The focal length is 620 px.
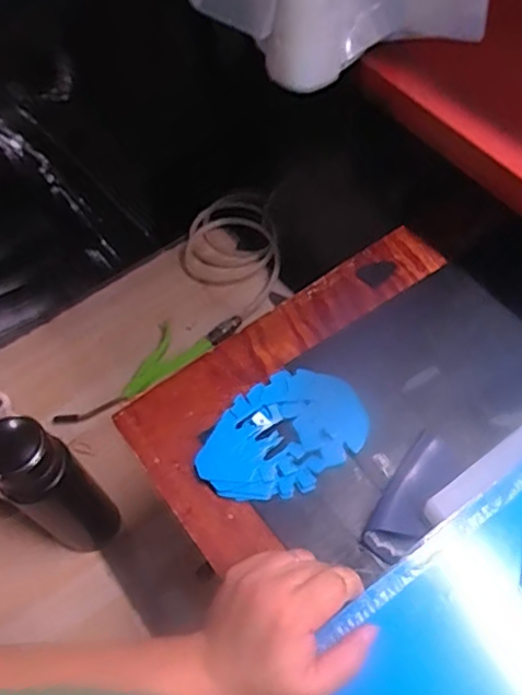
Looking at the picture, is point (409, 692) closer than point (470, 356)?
Yes

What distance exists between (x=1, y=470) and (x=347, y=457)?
30.7 cm

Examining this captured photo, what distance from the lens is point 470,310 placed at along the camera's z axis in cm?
54.5

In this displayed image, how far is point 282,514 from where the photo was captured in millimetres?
458

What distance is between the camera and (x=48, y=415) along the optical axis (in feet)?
2.729

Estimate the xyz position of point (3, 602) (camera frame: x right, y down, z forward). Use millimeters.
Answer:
(-305, 303, 711)

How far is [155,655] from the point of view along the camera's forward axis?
0.376 metres

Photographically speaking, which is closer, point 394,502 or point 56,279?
point 394,502

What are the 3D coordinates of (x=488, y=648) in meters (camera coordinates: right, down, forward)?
(0.141, 0.186, 0.356)

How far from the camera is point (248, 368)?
21.18 inches

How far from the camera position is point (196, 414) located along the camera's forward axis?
519 millimetres

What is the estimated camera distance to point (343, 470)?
0.467m

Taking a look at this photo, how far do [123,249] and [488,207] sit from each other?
89.4 centimetres

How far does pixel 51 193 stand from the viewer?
44.12 inches

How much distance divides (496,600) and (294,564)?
130 mm

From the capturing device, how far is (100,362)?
0.876m

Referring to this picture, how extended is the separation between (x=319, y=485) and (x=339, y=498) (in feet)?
0.061

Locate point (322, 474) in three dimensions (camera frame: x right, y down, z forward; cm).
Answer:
(4.7, 9.9, 46.7)

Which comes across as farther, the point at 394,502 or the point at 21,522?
the point at 21,522

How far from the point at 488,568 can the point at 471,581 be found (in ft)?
0.048

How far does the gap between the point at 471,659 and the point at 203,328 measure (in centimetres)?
61.3

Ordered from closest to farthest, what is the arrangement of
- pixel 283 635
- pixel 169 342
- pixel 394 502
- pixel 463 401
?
1. pixel 283 635
2. pixel 394 502
3. pixel 463 401
4. pixel 169 342

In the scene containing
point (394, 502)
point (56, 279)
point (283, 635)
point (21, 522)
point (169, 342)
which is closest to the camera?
point (283, 635)
